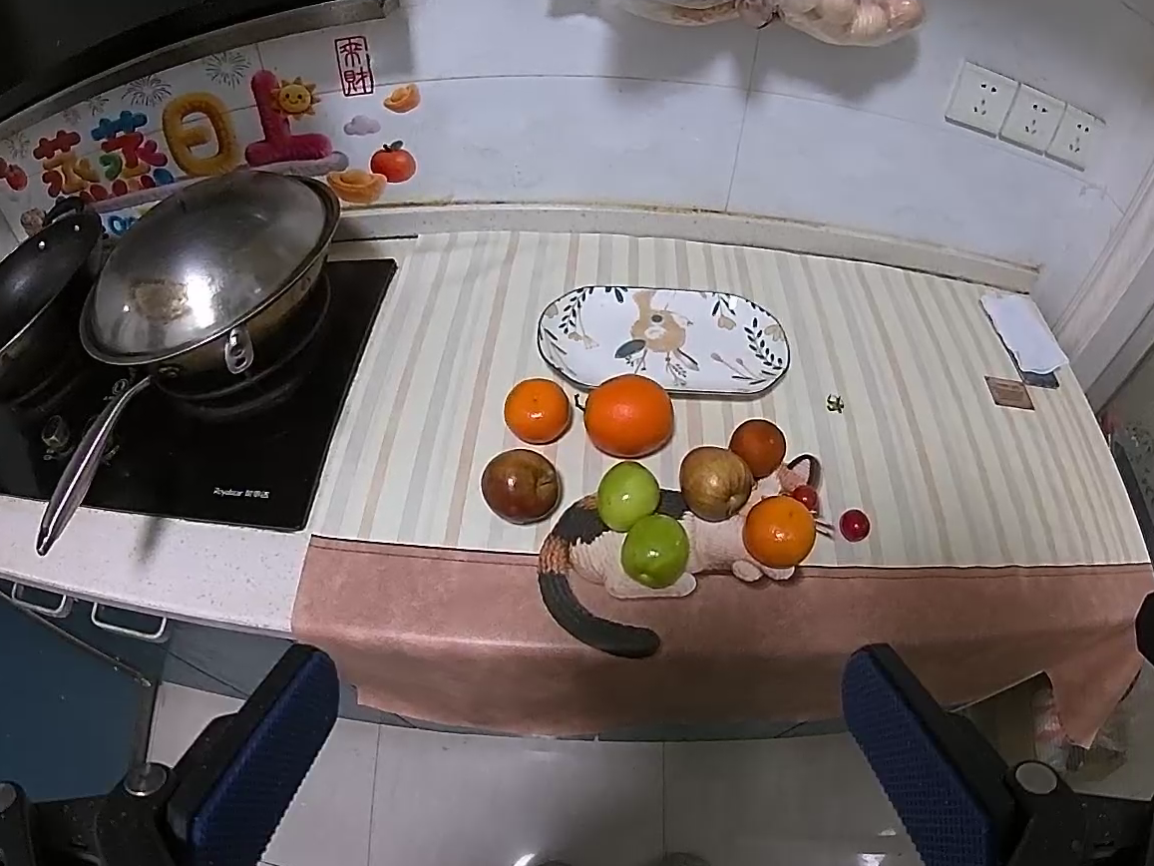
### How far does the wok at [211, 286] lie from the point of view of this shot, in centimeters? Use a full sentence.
The distance between the lens and the wok at [211, 286] is 48 centimeters.

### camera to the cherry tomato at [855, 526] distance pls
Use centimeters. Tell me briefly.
The cherry tomato at [855, 526] sits 54 centimeters from the camera.

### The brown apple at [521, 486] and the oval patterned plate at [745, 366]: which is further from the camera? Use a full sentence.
Checking the brown apple at [521, 486] against the oval patterned plate at [745, 366], the farther from the camera turns out to be the oval patterned plate.

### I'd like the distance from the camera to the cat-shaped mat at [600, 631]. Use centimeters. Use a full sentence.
The estimated depth of the cat-shaped mat at [600, 631] from the camera is 50 centimeters.

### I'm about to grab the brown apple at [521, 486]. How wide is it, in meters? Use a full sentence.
The real-world width of the brown apple at [521, 486] is close to 0.07 meters.

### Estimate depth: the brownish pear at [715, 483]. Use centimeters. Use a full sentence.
The range from the camera to the brownish pear at [715, 483] is 52 centimeters.

